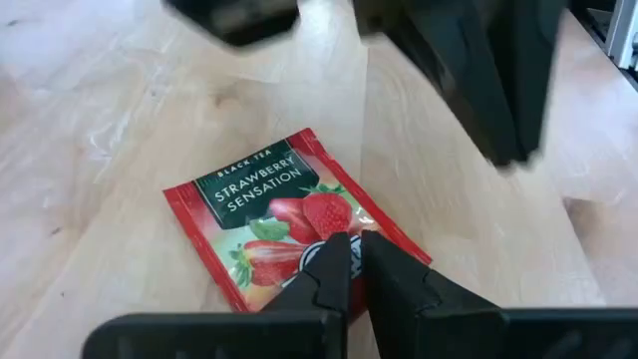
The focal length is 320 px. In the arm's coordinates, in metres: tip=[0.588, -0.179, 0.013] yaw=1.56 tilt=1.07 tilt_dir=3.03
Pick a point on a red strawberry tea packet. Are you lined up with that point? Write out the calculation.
Red strawberry tea packet: pixel (264, 213)
Where the gripper would land, going straight down: (344, 255)
Error right in the image ≈ -0.031 m
Error up in the image ≈ 0.012 m
Image right, in the arm's axes = (cos(yaw), sin(yaw)) = (cos(1.56), sin(1.56)) = (0.011, 1.000)
Image up, in the arm's axes = (-sin(yaw), cos(yaw)) = (-1.000, 0.011)
Move = error right × image right + error up × image up = -0.031 × (0.011, 1.000) + 0.012 × (-1.000, 0.011) = (-0.012, -0.031) m
New position = tip + move = (0.588, -0.179) + (-0.012, -0.031) = (0.576, -0.210) m
Length of the move = √((-0.012)² + (-0.031)²) = 0.033 m
Lined up (within 0.02 m)? 0.033 ≥ 0.02, so no
